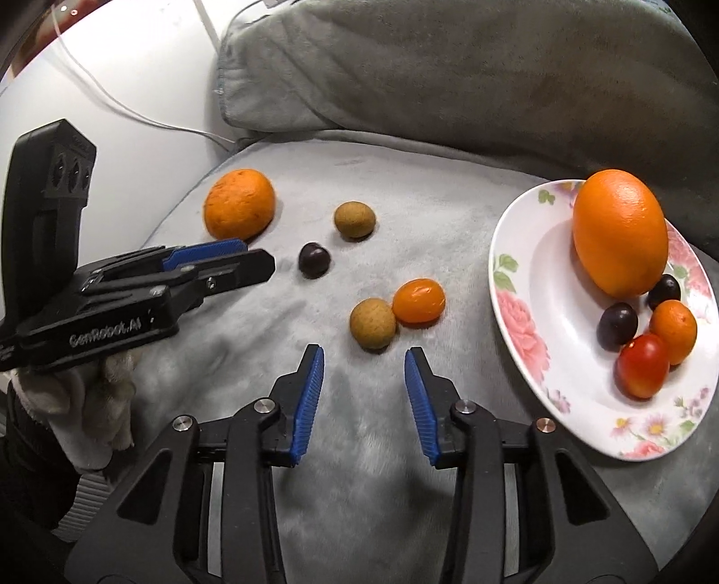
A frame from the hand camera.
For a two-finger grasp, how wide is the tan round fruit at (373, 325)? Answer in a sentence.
I'd estimate 24 mm.
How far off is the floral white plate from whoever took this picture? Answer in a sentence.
The depth is 128 mm.
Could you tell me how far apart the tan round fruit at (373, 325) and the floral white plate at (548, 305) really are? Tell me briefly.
98 mm or so.
